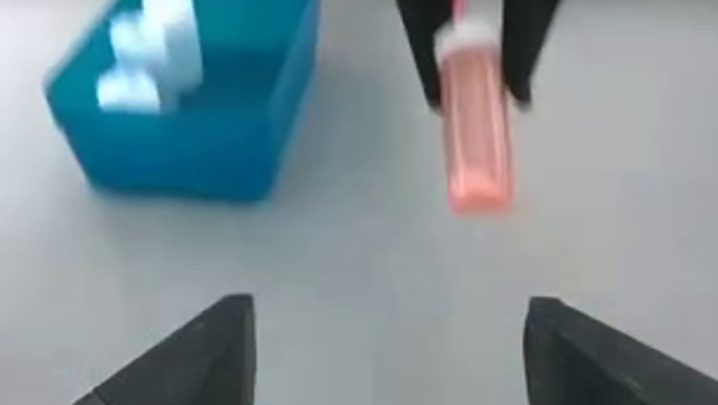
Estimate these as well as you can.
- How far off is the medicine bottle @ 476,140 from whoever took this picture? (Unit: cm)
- 25.3 cm.
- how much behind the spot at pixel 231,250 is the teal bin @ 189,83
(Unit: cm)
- 10.4 cm.
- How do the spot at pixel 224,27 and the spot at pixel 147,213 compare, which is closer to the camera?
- The spot at pixel 147,213.
